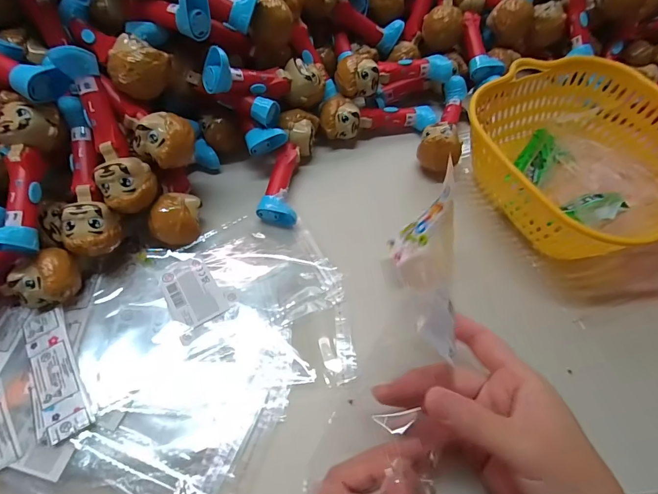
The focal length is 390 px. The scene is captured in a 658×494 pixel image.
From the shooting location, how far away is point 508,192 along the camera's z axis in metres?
0.338

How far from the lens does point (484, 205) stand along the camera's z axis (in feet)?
1.279

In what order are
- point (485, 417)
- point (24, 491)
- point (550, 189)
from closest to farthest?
point (485, 417)
point (24, 491)
point (550, 189)

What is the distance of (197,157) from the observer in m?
0.387

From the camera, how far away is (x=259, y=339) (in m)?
0.309

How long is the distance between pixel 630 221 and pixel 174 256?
43.1 centimetres

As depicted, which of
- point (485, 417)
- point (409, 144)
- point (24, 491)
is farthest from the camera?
point (409, 144)

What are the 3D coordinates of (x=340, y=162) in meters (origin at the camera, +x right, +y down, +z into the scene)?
(0.012, -0.090, 0.413)

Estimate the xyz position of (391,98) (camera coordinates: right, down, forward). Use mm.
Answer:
(73, -171, 448)

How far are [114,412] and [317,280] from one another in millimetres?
180

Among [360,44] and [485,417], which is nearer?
[485,417]

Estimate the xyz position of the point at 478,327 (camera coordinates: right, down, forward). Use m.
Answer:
(0.102, 0.055, 0.266)

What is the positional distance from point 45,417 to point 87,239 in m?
0.128

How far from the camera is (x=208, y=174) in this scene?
0.396m

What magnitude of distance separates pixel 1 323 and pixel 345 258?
0.924 feet

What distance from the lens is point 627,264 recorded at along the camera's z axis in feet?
1.271

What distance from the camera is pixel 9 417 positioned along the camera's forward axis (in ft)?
0.869

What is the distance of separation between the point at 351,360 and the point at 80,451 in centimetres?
19.8

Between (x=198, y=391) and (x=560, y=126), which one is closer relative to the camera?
(x=198, y=391)

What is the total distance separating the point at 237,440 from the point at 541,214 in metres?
0.288

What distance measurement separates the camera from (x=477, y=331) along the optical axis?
265 millimetres

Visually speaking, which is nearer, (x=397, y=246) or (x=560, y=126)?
(x=397, y=246)

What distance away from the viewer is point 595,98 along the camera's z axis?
0.413 meters
